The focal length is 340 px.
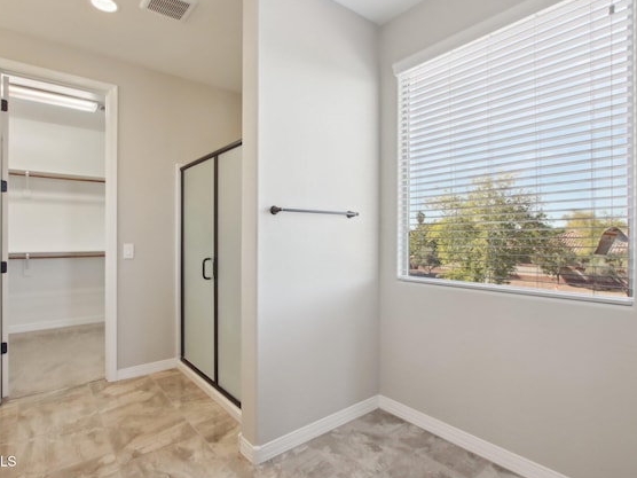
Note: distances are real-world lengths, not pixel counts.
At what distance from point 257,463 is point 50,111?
14.3 ft

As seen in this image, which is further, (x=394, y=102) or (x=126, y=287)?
(x=126, y=287)

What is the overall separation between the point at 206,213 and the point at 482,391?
219cm

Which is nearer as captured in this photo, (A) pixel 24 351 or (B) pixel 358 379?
(B) pixel 358 379

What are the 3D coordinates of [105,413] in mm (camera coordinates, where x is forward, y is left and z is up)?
(2220, 1431, -1170)

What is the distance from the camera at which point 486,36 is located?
1886mm

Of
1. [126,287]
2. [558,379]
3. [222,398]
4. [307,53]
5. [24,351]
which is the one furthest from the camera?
[24,351]

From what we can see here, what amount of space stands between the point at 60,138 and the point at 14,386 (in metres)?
3.18

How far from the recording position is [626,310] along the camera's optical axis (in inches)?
58.4

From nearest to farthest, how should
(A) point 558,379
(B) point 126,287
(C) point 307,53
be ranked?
(A) point 558,379, (C) point 307,53, (B) point 126,287

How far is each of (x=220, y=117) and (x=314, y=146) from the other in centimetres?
181

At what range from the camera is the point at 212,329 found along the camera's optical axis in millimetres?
2591

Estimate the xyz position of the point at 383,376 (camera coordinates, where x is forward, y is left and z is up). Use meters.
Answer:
(2.38, -0.44, -0.95)

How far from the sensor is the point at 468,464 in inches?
71.2

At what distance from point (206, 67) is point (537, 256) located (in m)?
2.88

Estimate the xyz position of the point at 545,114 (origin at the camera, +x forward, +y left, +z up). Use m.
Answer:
(1.72, -1.09, 0.60)

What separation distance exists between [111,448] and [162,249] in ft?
5.30

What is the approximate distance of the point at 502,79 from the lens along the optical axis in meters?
1.86

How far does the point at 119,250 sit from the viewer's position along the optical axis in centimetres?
276

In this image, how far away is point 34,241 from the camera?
414 cm

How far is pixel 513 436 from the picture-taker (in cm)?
178

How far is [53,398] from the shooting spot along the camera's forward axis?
240 cm

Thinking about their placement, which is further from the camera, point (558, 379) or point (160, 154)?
point (160, 154)
